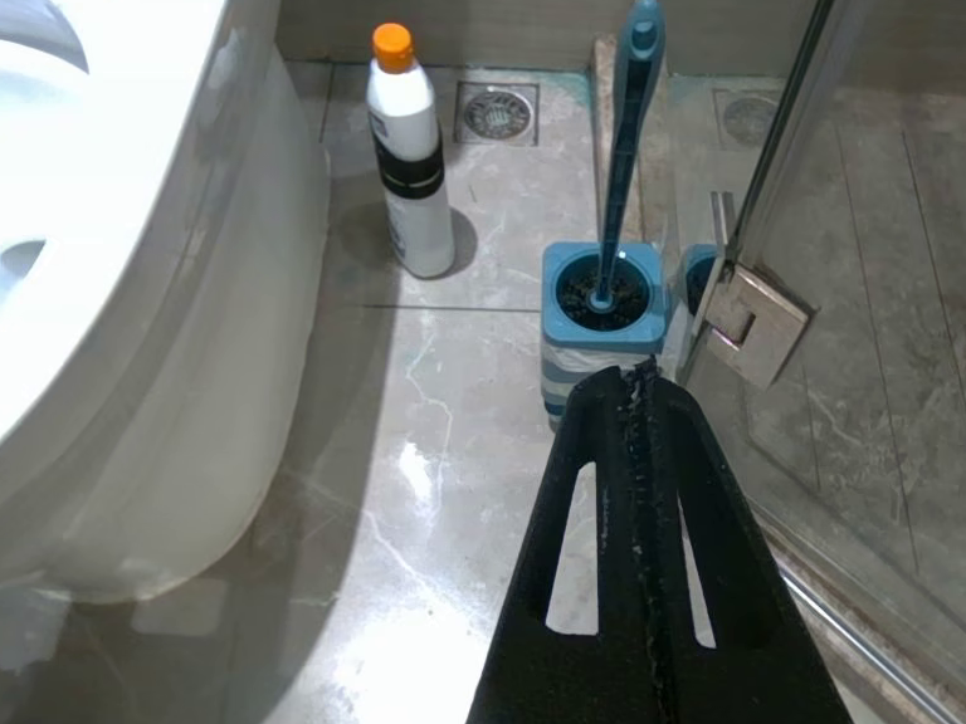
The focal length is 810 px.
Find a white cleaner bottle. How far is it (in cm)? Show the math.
Position in the image: (403, 118)
Opposite edges: (377, 155), (440, 145)
Span in pixels = sqrt((440 - 377)^2 + (155 - 145)^2) = 64 px
True span: about 5.5 cm
Distance = focal length * true span / span in pixels = 810 * 5.5 / 64 = 69.6 cm
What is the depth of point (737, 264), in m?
0.47
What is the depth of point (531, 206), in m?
0.89
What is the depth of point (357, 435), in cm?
76.2
